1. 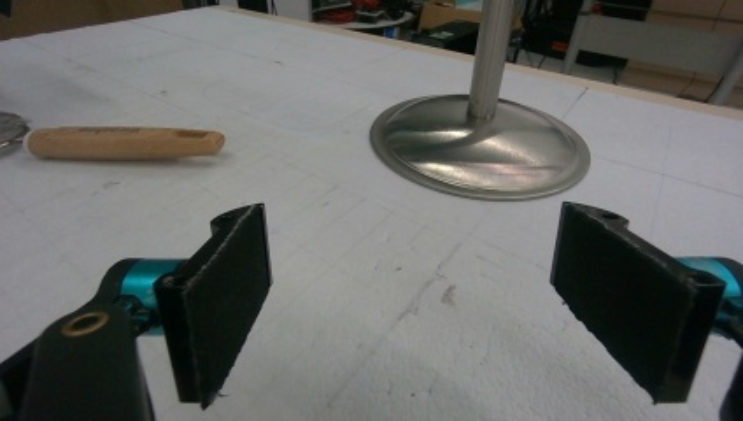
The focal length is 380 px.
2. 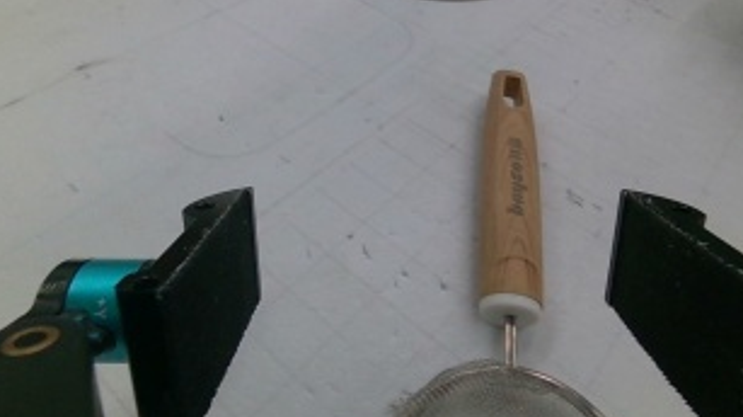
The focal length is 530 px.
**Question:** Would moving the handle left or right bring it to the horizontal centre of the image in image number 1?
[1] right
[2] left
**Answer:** 1

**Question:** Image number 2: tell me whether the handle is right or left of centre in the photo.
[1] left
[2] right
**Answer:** 2

